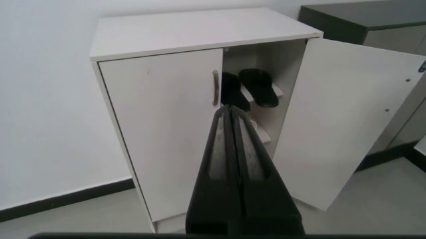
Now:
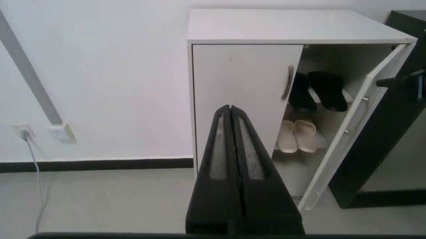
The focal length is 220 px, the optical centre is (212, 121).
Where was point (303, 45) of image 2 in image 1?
[223, 48]
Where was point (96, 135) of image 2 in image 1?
[13, 175]
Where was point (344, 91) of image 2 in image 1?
[274, 86]
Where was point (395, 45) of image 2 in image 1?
[307, 39]
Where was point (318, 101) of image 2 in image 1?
[251, 100]
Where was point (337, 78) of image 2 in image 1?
[266, 74]
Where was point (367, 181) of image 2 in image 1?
hidden
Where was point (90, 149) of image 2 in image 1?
[9, 193]
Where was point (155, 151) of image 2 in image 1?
[95, 177]
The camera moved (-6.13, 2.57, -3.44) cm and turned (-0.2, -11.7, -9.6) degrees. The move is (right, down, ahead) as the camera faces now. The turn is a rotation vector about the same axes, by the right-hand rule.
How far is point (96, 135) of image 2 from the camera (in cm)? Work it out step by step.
In image 1: (13, 175)
Lens distortion: small
Corrected for the turn = (13, 175) rotated by (0.2, 11.7, 9.6) degrees = (78, 141)
Disparity in x = 78 - 96 = -18 px
Pixels from centre = 78 - 212 = -134 px
Depth = (focal length × move right - pixels from centre × move ahead) / disparity = (220 × (-6.13) - (-134) × (-3.44)) / (-18) = (-1348.6 - 460.96) / (-18) = -1809.56 / (-18) = 100.5 cm
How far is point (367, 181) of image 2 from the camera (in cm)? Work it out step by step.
In image 1: hidden, so can't triangulate
Depth ≈ 88.2 cm
